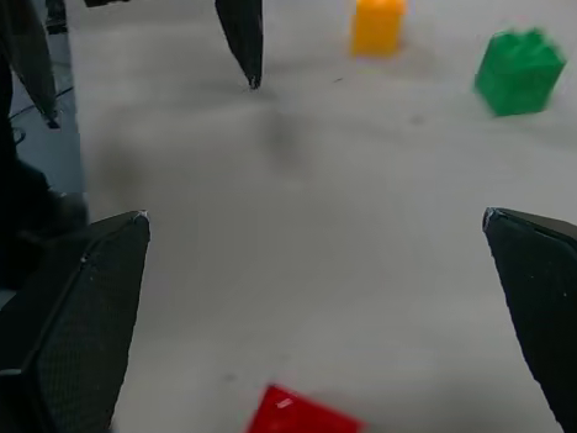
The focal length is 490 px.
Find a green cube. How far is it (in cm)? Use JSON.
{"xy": [522, 64], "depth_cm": 26.6}
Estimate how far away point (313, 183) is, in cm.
24.3
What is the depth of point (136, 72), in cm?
30.0
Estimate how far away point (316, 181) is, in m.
0.244
